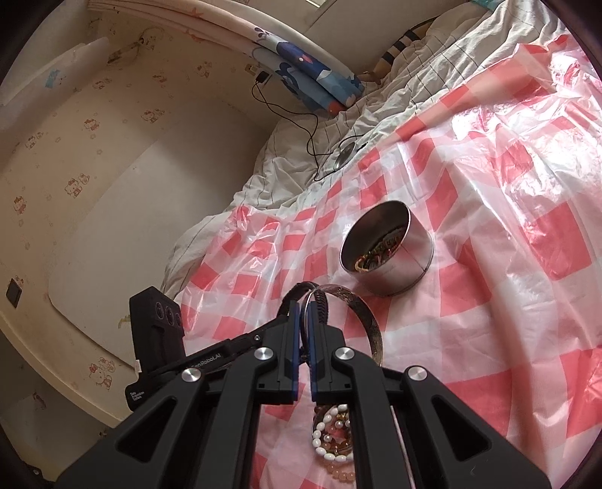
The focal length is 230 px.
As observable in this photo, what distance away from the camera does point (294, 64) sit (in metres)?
0.65

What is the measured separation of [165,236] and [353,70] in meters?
1.01

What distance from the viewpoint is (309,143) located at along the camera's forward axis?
806mm

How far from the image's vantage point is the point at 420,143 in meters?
0.31

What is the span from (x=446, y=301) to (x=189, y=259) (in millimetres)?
564

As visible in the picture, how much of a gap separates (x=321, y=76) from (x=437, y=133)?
61.6 centimetres

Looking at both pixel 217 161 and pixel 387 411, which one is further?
pixel 217 161

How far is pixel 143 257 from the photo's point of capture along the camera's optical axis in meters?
0.71

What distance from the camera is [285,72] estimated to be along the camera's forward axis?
2.236 feet

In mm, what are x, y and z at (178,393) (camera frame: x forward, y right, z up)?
(55, -39, -44)

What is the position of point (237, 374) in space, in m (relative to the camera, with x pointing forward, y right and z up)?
(0.067, -0.022, -0.040)

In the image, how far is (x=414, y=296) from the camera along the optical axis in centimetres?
20.2

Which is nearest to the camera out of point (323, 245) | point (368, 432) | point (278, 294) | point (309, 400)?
point (368, 432)

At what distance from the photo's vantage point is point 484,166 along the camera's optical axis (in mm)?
180

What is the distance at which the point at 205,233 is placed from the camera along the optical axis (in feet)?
1.87

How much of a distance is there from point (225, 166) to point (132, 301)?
3.188 feet

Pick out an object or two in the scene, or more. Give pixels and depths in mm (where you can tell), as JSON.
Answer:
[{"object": "rolled blue blanket", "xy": [312, 75], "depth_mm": 674}, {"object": "tin", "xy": [406, 263], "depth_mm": 205}, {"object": "silver bangle", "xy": [361, 305]}]

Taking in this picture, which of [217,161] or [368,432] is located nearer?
[368,432]
